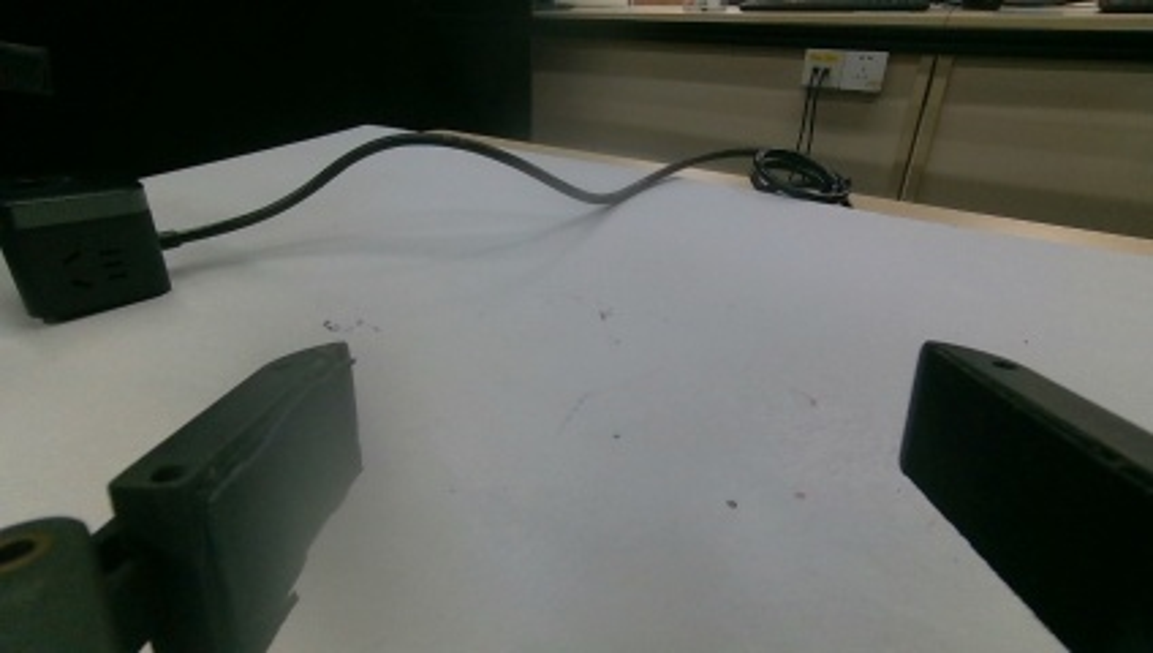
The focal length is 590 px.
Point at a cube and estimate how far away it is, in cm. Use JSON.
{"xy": [82, 251], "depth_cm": 27.6}
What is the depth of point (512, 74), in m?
1.340
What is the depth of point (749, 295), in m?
0.301
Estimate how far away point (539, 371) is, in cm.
24.6
